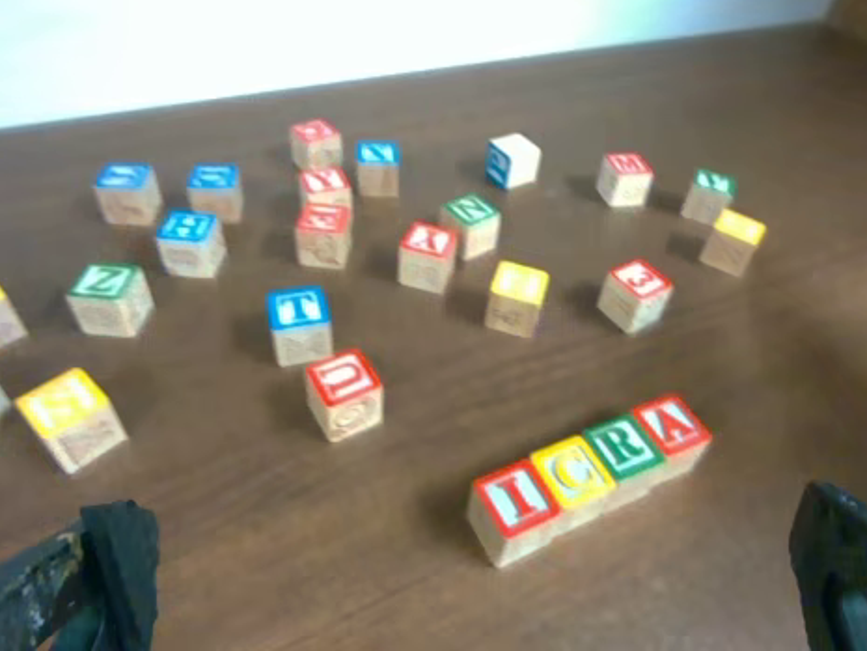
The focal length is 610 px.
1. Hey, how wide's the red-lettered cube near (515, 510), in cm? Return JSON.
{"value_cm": 3.9}
